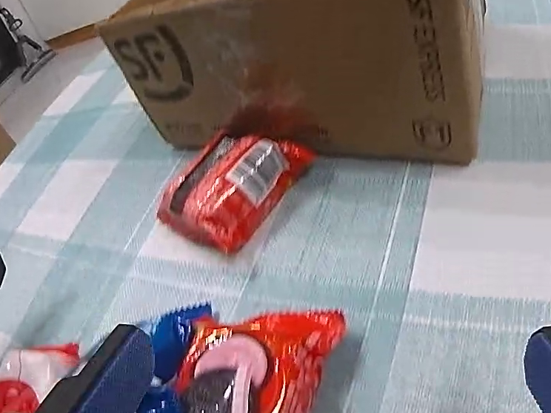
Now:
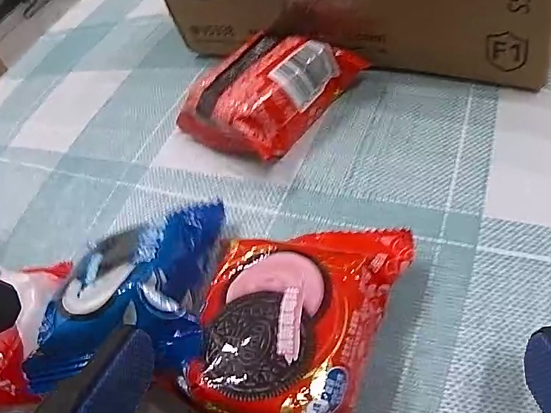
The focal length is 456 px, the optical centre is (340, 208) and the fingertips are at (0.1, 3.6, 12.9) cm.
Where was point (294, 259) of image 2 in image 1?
[245, 341]
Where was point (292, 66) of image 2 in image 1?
[246, 167]
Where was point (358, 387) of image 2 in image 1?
out of view
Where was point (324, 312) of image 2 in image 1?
[267, 384]
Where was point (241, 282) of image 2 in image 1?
[205, 361]
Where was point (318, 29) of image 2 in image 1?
[270, 125]
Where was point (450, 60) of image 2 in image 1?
[386, 145]
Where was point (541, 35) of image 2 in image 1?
[461, 117]
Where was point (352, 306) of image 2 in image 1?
[289, 378]
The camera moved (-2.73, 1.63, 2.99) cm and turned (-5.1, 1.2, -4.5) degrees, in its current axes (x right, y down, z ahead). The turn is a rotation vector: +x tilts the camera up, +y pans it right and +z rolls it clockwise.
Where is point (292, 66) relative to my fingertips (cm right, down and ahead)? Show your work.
Same point in image 1: (246, 167)
Lens distortion: small
With the camera's turn undone = (246, 167) rotated by (5.1, -1.2, 4.5) degrees = (240, 118)
Shift in x = 240 - 292 = -52 px
Pixels from centre = 240 - 340 = -100 px
Depth = (focal length · move right - pixels from centre · move ahead) / shift = (456 · (-2.73) - (-100) · 2.99) / (-52) = (-1244.88 - (-299)) / (-52) = -945.88 / (-52) = 18.2 cm
Right of the camera ≈ -2.0 cm
Down from the camera ≈ -5.8 cm
From the fingertips = (right, down, depth) - fingertips = (-2.0, -5.8, 18.2) - (0.1, 3.6, 12.9) = (-2.1, -9.4, 5.3) cm
Would closing now pinch that exact spot? no
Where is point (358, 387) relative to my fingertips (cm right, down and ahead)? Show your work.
Same point in image 1: out of view, so can't triangulate
Depth by eye ≈ 12.6 cm
Right of the camera ≈ 0.5 cm
Down from the camera ≈ 5.2 cm
From the fingertips = (right, down, depth) - fingertips = (0.5, 5.2, 12.6) - (0.1, 3.6, 12.9) = (0.4, 1.6, -0.3) cm
Would closing now pinch that exact spot? maybe
